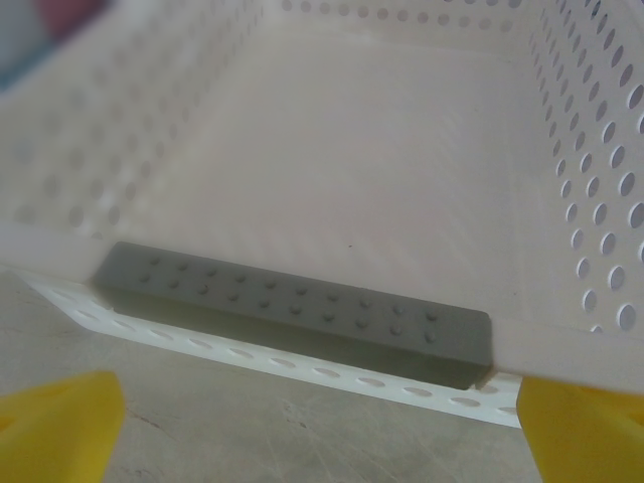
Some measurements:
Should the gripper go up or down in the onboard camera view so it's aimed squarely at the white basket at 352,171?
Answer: Up.
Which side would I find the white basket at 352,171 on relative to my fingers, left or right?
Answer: Right.
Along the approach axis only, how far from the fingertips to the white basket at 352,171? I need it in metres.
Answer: 0.142 m.
